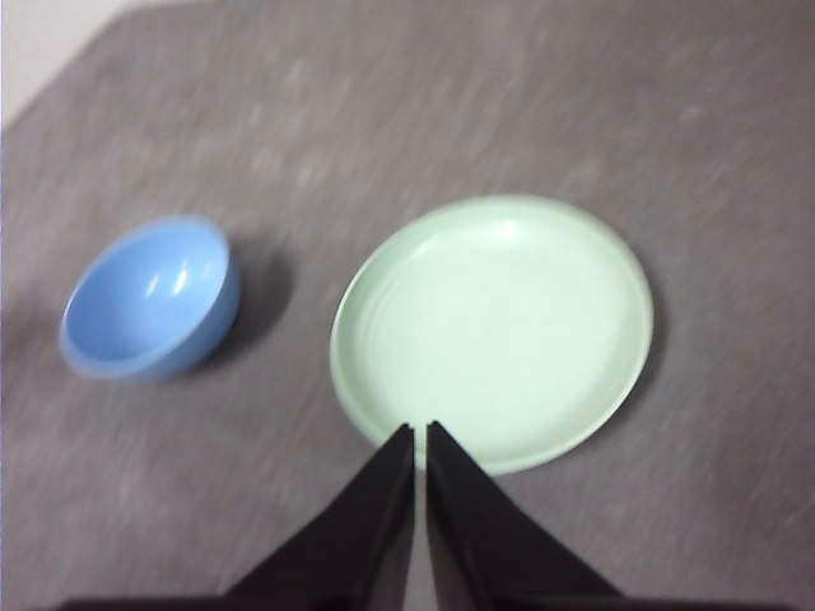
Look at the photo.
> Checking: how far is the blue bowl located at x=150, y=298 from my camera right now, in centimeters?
47.5
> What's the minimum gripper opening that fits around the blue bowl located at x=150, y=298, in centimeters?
13.2
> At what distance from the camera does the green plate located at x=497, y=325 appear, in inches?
15.0
